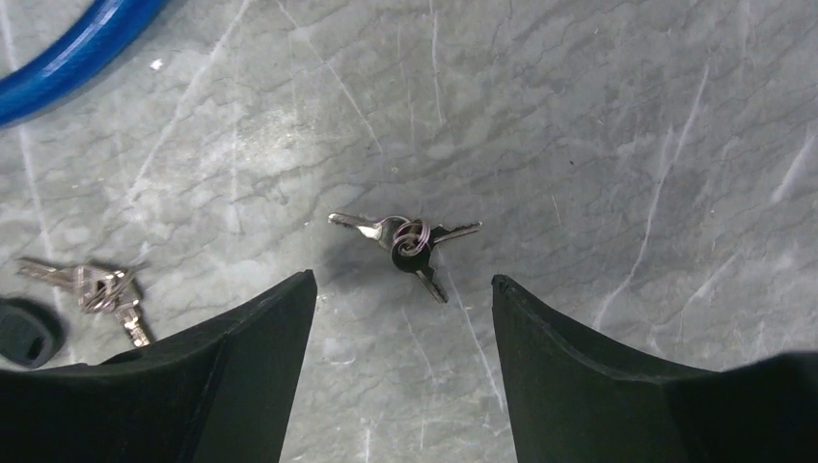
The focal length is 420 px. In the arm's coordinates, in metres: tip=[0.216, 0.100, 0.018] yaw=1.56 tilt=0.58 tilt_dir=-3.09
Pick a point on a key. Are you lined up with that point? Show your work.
Key: pixel (379, 231)
Spot straight below the gripper: (402, 270)
Error right in the image ≈ -0.008 m
Error up in the image ≈ 0.015 m
Image right, in the arm's axes = (cos(yaw), sin(yaw)) = (cos(1.56), sin(1.56)) = (0.011, 1.000)
Image up, in the arm's axes = (-sin(yaw), cos(yaw)) = (-1.000, 0.011)
Move = error right * image right + error up * image up = -0.008 * (0.011, 1.000) + 0.015 * (-1.000, 0.011) = (-0.015, -0.008) m
Target = tip + move = (0.216, 0.100) + (-0.015, -0.008) = (0.201, 0.092) m
Distance to move = sqrt((-0.015)^2 + (-0.008)^2) = 0.017 m
Lined up (within 0.02 m)? 0.017 < 0.02, so yes
